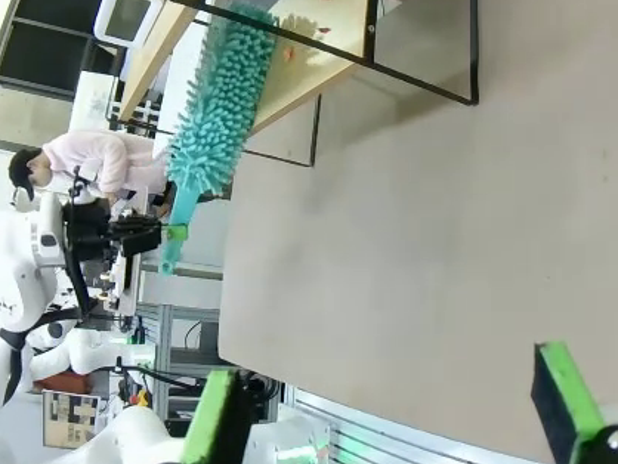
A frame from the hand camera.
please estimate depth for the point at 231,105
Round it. 73 centimetres
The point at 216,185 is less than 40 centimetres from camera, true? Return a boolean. false
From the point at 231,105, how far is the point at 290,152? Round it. 29 centimetres
